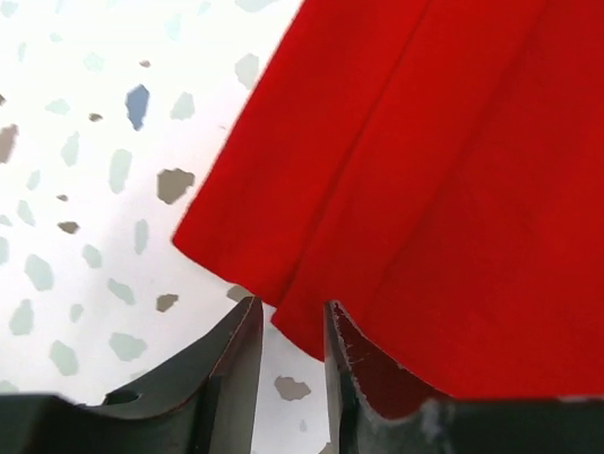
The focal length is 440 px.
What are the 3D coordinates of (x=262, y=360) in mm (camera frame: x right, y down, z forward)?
(-18, 63, 206)

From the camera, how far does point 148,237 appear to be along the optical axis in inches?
8.20

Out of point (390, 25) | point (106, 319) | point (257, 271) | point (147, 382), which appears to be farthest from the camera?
point (106, 319)

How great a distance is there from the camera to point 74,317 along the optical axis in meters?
0.222

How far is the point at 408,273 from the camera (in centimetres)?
18.5

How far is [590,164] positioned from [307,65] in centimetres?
12.0

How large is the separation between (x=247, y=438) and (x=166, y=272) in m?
0.115

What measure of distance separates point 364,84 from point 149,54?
0.096 m

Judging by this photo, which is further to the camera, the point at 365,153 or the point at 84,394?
the point at 84,394

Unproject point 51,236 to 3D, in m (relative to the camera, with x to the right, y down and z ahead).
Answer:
(-0.123, 0.004, 0.218)

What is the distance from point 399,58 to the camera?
17.7 centimetres

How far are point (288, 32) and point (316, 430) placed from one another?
178 millimetres

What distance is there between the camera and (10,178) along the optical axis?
8.58 inches

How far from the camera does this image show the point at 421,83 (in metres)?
0.174

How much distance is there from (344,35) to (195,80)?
67 mm

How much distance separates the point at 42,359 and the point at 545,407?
0.254 meters

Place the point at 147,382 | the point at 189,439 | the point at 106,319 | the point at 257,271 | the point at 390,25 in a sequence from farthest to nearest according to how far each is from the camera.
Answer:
the point at 106,319, the point at 257,271, the point at 390,25, the point at 147,382, the point at 189,439

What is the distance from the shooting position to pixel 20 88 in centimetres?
21.1

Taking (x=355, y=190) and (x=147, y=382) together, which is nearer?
(x=147, y=382)

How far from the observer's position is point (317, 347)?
19.7cm

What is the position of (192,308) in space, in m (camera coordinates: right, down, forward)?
(-0.051, 0.038, 0.209)

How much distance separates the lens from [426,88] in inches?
6.82

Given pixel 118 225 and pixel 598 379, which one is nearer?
pixel 598 379
